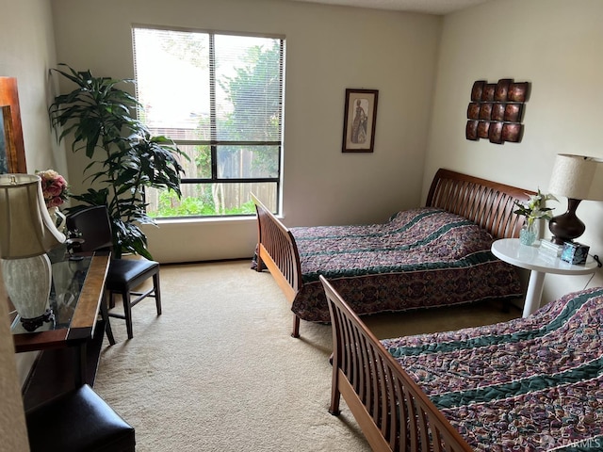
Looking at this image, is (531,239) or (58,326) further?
(531,239)

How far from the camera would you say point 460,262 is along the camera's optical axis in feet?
11.5

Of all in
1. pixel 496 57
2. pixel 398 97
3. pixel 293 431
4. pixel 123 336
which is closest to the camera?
pixel 293 431

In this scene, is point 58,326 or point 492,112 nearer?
point 58,326

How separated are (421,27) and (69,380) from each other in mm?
4471

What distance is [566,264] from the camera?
2889 mm

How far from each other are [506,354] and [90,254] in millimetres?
2409

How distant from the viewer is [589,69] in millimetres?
3068

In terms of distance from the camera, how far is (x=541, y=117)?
11.4ft

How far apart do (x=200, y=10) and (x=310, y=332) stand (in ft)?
9.92

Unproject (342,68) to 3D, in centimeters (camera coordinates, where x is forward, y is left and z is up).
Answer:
(447, -42, 162)

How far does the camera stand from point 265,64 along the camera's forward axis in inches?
170

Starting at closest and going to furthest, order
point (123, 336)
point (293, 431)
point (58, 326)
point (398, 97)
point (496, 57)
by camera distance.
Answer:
1. point (58, 326)
2. point (293, 431)
3. point (123, 336)
4. point (496, 57)
5. point (398, 97)

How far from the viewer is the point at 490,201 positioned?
393 cm

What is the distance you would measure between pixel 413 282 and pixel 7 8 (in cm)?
316

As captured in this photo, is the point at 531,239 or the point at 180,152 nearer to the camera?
the point at 531,239

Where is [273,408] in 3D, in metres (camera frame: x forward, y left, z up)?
(2.46, 0.16, -1.03)

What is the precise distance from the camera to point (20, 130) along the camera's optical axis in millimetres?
2518

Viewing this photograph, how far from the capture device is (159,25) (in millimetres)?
3926

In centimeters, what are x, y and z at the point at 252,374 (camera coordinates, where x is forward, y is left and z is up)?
(275, 31, -94)

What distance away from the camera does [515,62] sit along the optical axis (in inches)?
145

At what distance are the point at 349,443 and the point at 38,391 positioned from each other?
1.80 m

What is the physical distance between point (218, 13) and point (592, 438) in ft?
13.5
